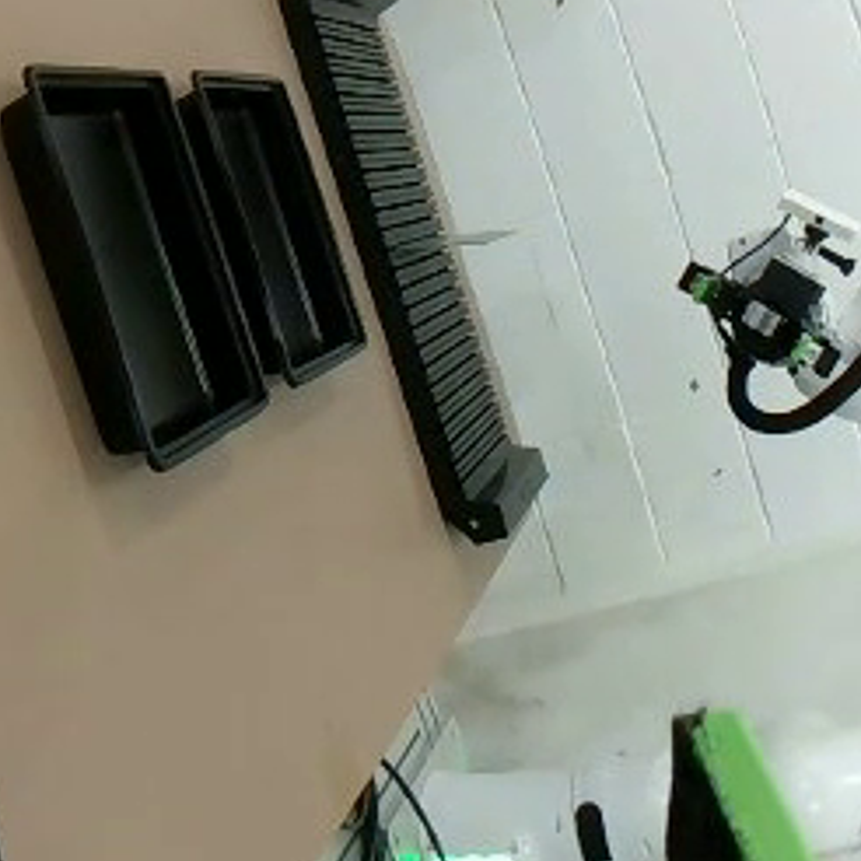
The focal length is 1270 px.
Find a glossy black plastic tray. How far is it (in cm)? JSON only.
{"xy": [64, 155], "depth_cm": 58.8}
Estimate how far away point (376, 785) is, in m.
1.050
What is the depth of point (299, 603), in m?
0.704
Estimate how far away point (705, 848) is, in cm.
12.5
